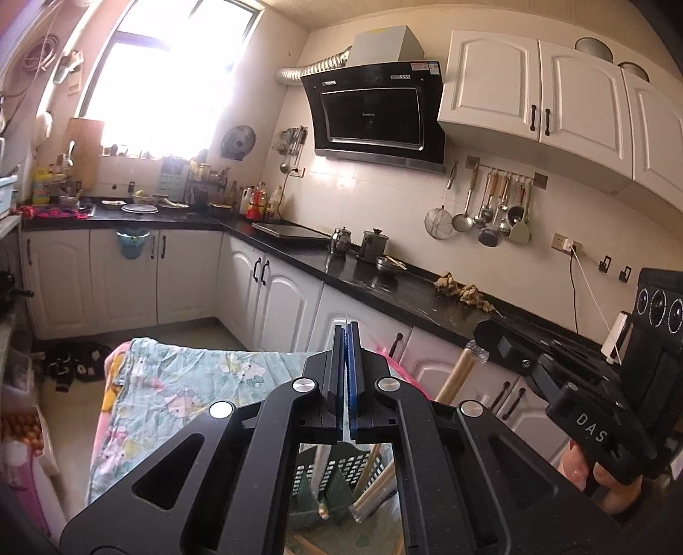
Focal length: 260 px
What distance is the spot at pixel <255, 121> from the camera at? 1845 mm or so.
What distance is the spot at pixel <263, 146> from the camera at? 1971 mm or so.
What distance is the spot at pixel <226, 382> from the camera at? 522 mm or so.
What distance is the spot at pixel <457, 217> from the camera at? 1203 mm or so.
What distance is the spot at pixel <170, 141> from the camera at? 1423 mm or so.
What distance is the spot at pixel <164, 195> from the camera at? 1488 mm or so.
